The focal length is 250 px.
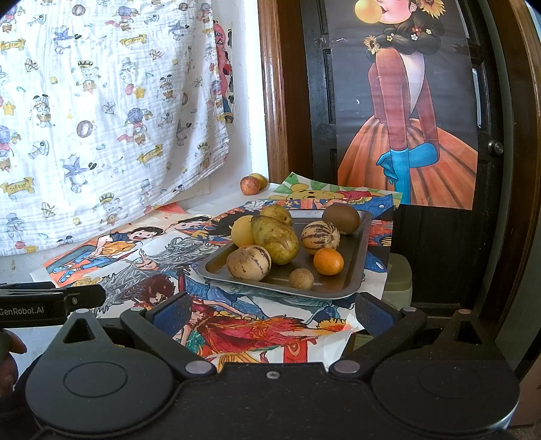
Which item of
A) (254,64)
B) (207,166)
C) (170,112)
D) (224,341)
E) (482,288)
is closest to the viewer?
(224,341)

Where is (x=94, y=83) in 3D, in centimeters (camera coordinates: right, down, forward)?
(-35.5, -29.6, 34.1)

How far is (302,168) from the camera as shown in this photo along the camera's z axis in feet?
3.025

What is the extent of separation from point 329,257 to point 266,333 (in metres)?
0.125

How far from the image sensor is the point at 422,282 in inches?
39.26

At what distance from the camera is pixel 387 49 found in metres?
0.717

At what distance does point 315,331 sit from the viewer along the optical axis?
0.205 meters

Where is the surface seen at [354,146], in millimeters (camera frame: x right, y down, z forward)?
(318, -340, 919)

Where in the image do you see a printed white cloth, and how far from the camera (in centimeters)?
(101, 101), 36.5 centimeters

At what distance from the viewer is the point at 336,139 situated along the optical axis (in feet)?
3.069

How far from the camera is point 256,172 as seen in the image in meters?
0.889

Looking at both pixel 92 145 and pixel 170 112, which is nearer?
pixel 92 145

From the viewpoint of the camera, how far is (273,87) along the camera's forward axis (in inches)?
29.30

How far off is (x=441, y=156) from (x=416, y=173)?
13.1 cm

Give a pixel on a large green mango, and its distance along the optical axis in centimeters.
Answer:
(276,243), 31.4 centimeters

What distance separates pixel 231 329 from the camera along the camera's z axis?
0.219 metres

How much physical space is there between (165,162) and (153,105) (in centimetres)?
14.0

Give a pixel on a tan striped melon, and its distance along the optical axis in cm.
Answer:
(249, 262), 28.0 cm

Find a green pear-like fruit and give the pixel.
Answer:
(277, 213)

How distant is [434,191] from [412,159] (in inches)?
6.23

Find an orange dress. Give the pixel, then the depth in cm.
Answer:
(406,135), 82.3 cm

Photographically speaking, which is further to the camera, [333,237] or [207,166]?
[207,166]

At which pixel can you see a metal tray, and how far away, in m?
[358,257], 0.307 m
